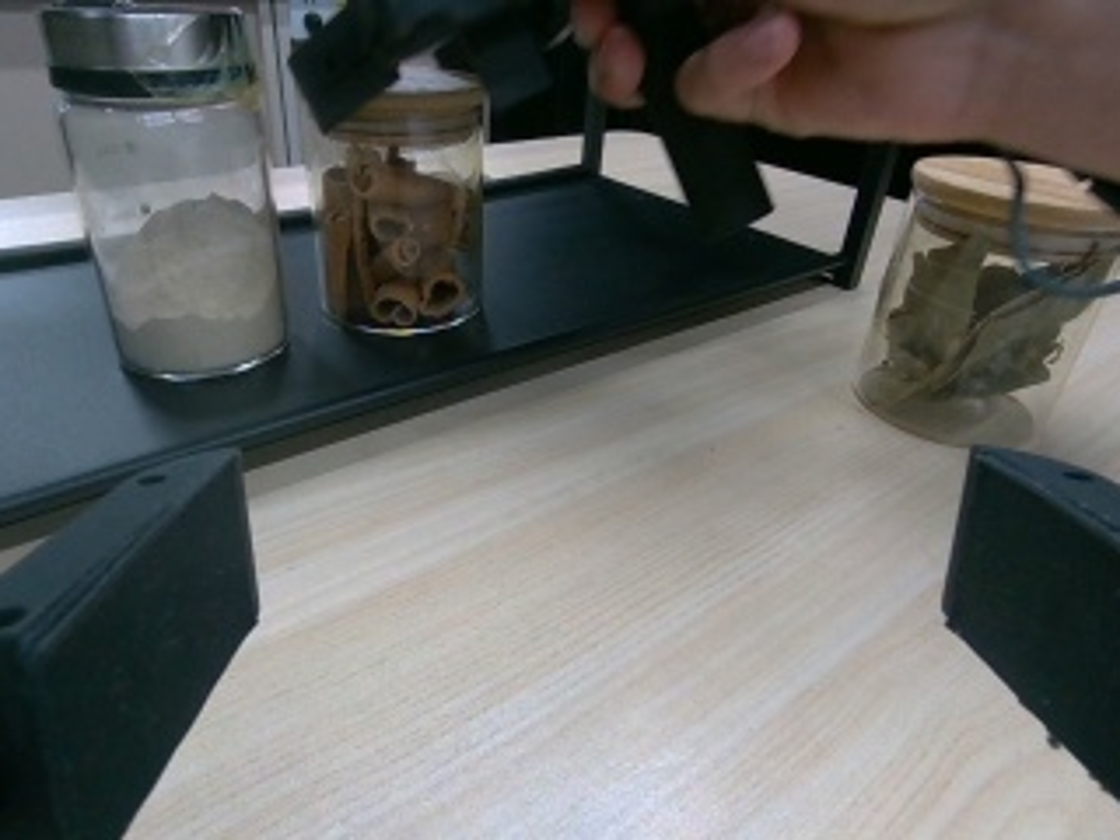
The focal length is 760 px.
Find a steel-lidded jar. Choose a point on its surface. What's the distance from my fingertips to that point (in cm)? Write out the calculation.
Where the fingertips would meet: pixel (603, 471), depth ≈ 11.4 cm
Steel-lidded jar: pixel (148, 61), depth ≈ 21.3 cm
Forward = object depth − fingertip depth = 21.3 − 11.4 = 9.9 cm
Right of the fingertips ≈ -12.0 cm
Down from the fingertips ≈ -10.9 cm
Straight-line distance = √(forward² + right² + down²) = √(9.9² + (-12.0)² + (-10.9)²) = 19.0 cm
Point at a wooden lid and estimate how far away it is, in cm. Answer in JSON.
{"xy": [964, 183], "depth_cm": 24.4}
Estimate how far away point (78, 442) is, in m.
0.234
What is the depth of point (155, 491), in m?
0.082
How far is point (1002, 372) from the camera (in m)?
0.258
